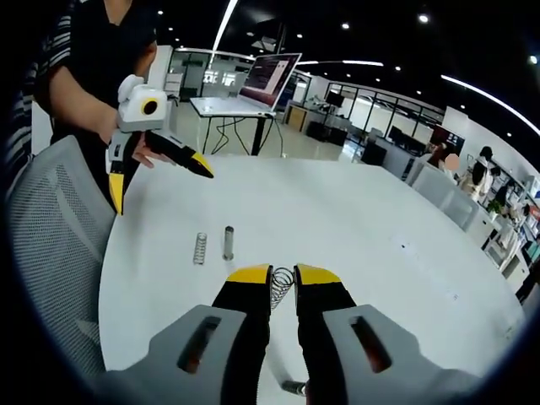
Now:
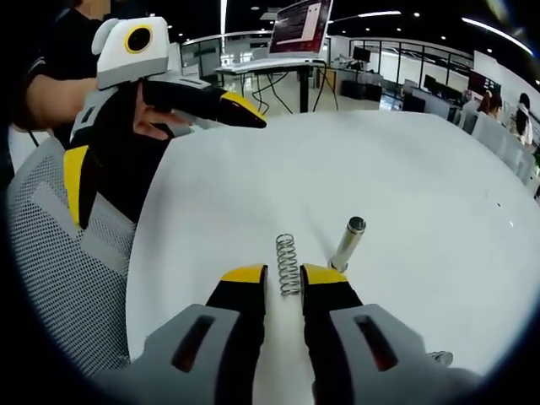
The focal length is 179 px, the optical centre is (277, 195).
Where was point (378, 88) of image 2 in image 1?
[343, 133]
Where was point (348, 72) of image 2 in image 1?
[317, 114]
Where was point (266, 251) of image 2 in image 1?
[191, 244]
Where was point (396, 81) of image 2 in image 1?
[363, 128]
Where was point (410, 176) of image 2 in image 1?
[309, 218]
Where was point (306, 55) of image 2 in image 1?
[263, 106]
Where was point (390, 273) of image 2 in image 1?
hidden
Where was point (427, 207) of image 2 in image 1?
[311, 239]
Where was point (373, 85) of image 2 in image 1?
[339, 130]
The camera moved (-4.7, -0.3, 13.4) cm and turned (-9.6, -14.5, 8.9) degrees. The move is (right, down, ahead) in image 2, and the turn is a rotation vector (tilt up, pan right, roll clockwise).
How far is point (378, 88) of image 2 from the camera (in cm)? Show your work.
Same point in image 1: (343, 133)
Lens distortion: too large to triangulate
Depth ≈ 344.2 cm
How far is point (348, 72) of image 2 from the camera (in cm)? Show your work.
Same point in image 1: (317, 114)
Lens distortion: too large to triangulate
Depth ≈ 348.4 cm
